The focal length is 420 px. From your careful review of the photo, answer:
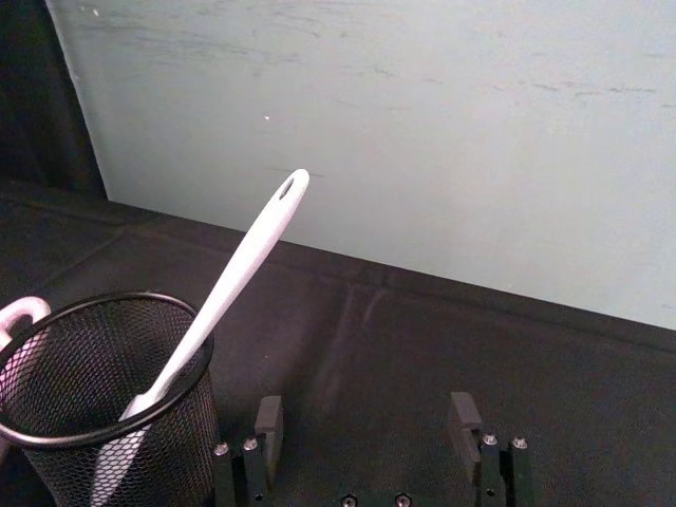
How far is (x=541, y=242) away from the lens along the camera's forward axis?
2.198ft

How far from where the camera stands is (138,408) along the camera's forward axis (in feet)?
0.65

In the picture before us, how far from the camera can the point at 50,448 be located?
14.4 cm

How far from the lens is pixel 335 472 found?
26.7cm

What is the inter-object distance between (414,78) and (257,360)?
0.47m

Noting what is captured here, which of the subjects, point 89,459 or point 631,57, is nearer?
point 89,459

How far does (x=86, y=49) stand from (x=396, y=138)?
599mm

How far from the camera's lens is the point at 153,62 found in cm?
72.8

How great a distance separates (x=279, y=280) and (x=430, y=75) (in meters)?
0.39

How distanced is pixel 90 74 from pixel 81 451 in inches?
33.45

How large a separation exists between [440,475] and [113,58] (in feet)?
2.76

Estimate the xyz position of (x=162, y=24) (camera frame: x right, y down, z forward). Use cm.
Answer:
(-29.0, -38.0, 68.2)

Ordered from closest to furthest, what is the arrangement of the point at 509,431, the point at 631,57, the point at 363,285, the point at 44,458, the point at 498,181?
the point at 44,458, the point at 509,431, the point at 363,285, the point at 631,57, the point at 498,181

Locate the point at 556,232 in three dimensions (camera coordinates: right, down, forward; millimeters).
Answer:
(344, -33, 652)

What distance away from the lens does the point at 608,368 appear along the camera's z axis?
331mm

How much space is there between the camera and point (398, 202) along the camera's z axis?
72.0 centimetres

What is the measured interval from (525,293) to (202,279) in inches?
22.39

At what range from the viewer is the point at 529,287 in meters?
0.73

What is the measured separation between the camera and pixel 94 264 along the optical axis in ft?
1.37

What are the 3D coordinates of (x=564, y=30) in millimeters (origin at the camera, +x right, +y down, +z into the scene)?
(276, -273, 502)

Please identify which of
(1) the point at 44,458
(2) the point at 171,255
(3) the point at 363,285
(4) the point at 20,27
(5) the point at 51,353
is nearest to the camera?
(1) the point at 44,458

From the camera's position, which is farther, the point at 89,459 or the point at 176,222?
the point at 176,222

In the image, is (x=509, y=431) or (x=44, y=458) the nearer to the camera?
(x=44, y=458)
